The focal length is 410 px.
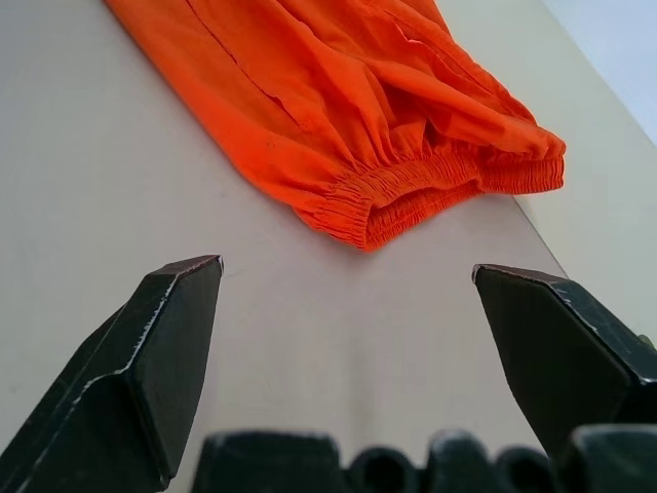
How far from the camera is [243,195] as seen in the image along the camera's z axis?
21.8cm

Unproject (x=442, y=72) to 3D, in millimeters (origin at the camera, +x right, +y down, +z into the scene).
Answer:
(77, -111, 256)

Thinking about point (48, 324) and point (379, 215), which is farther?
point (379, 215)

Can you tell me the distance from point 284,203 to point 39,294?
122mm

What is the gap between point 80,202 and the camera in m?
0.176

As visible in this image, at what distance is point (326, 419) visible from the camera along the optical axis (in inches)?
7.01

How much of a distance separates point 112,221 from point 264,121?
0.304 ft

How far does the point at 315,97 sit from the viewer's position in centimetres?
22.8

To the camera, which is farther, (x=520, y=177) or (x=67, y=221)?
(x=520, y=177)

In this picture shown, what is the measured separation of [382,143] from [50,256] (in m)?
0.171

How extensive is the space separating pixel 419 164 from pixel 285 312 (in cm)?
12.1

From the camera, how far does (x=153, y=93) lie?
0.740 feet

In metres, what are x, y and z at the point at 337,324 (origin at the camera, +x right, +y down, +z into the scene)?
(0.007, 0.039, 0.203)

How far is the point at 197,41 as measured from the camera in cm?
22.3

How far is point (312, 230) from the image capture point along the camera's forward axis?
0.741ft

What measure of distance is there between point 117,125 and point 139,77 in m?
0.042

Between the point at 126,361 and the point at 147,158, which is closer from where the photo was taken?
the point at 126,361

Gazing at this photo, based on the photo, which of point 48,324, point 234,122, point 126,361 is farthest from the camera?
point 234,122

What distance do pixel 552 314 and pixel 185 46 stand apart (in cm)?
22.5

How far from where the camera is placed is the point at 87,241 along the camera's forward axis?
16.9 centimetres

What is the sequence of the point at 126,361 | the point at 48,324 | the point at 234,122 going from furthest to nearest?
the point at 234,122 > the point at 48,324 > the point at 126,361

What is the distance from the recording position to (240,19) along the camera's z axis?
0.762ft

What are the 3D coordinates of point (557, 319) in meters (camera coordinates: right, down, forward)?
(0.040, 0.013, 0.069)
